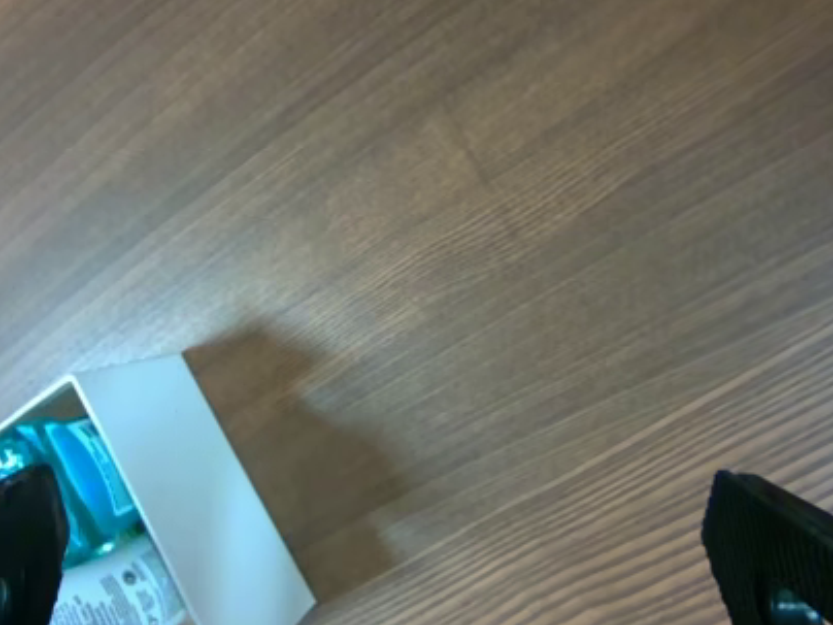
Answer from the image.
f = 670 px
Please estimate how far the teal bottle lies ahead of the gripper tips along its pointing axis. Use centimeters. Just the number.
20.2
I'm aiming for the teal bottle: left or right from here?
left
